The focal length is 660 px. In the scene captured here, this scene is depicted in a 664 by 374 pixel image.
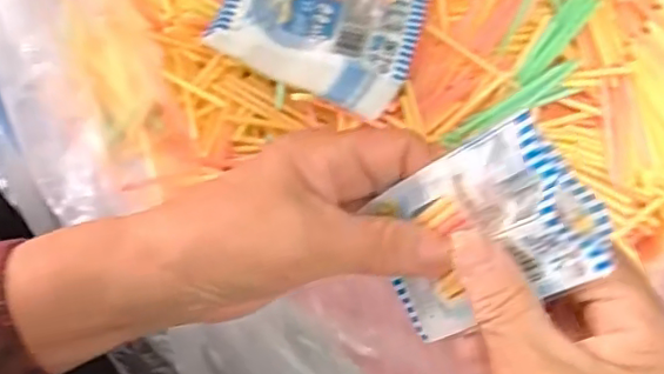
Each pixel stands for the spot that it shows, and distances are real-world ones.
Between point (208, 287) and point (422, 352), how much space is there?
120 mm

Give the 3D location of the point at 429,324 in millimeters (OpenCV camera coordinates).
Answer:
(40, 56, 272)

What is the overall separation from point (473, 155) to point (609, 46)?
0.516 feet

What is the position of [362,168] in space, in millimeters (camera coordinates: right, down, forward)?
(12, -7, 257)

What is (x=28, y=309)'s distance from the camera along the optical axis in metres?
0.26

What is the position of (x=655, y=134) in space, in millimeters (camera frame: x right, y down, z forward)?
(160, -26, 329)

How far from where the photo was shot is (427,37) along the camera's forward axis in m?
0.36

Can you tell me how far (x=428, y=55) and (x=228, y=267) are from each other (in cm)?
18.0

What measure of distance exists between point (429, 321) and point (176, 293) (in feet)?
0.33

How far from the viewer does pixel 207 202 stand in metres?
0.25

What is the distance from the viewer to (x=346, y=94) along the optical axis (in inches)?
13.74

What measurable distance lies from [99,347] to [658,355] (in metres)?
0.21

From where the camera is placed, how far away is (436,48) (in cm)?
36.3

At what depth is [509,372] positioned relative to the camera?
0.21 metres

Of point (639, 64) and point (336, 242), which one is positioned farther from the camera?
point (639, 64)

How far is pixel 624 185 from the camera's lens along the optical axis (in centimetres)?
33.5

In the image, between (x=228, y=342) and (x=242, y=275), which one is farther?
(x=228, y=342)

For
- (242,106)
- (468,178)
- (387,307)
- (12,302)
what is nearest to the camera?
(468,178)

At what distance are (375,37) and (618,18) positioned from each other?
0.408ft

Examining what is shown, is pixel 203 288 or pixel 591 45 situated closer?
pixel 203 288

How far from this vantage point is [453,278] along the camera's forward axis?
25.5cm

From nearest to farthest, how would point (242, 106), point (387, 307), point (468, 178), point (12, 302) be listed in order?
1. point (468, 178)
2. point (12, 302)
3. point (387, 307)
4. point (242, 106)

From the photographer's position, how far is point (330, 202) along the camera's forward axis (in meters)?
0.25
